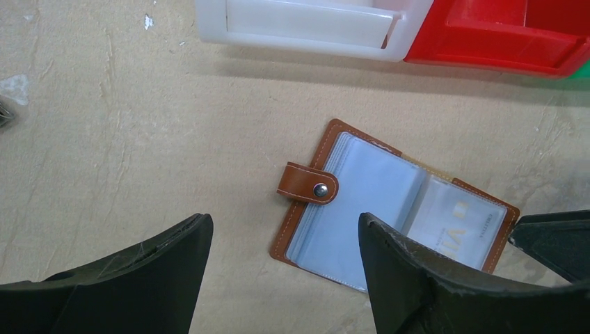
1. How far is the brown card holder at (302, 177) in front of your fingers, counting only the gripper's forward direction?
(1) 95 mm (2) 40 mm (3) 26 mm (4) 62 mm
(2)
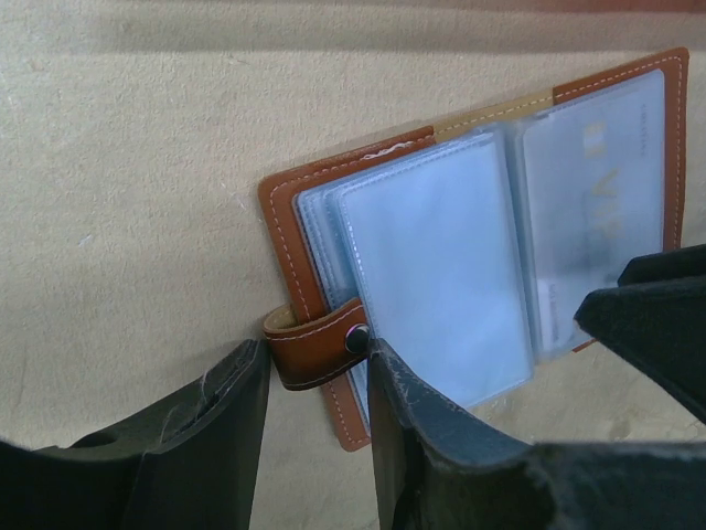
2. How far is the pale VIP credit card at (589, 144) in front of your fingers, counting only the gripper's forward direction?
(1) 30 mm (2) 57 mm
(2)
